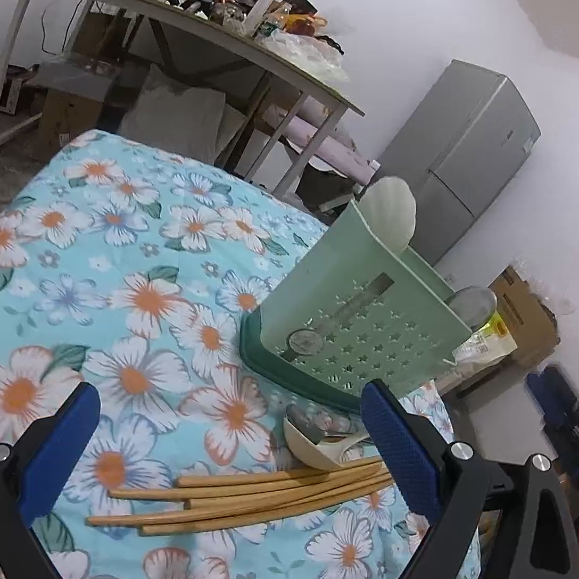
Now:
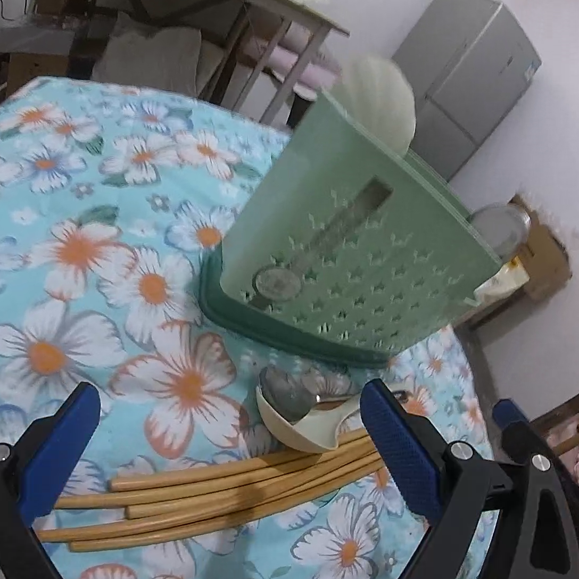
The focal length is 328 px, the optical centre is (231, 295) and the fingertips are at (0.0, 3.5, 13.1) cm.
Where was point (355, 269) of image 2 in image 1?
[362, 334]
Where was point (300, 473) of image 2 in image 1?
[314, 486]
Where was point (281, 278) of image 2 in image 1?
[309, 338]
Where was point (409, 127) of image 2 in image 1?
[410, 231]
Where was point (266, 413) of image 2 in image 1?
[291, 437]
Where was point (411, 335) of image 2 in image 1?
[400, 388]
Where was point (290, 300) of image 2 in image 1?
[312, 355]
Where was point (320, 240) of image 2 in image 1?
[341, 312]
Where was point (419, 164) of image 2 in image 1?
[416, 255]
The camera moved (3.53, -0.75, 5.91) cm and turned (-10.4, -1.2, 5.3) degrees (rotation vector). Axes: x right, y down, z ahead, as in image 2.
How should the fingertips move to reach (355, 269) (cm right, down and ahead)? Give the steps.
In image 1: (362, 334)
Lens distortion: too large to triangulate
Depth by eye ~ 16.0 cm
Right of the camera ~ 6.4 cm
Down from the camera ~ -1.3 cm
From the fingertips = (right, down, depth) - fingertips = (6.4, -1.3, 16.0) - (0.0, 3.5, 13.1) = (6.4, -4.8, 2.9) cm
Between the fingers? no
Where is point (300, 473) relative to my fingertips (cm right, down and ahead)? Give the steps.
In image 1: (314, 486)
Lens distortion: too large to triangulate
Depth by eye ~ 16.0 cm
Right of the camera ~ 3.9 cm
Down from the camera ~ 9.9 cm
From the fingertips = (right, down, depth) - fingertips = (3.9, 9.9, 16.0) - (0.0, 3.5, 13.1) = (3.9, 6.4, 2.9) cm
Between the fingers? no
